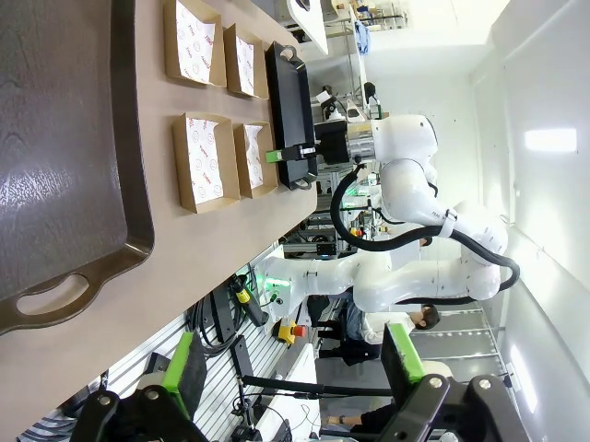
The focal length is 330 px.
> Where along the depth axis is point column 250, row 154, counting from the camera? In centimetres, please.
66.3 centimetres
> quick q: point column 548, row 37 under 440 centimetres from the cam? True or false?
True
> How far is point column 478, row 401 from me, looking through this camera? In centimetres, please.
8.2 centimetres
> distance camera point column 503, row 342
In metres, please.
3.650 metres
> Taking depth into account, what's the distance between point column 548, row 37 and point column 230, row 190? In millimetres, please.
3065 millimetres
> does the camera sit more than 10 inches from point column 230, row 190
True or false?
True
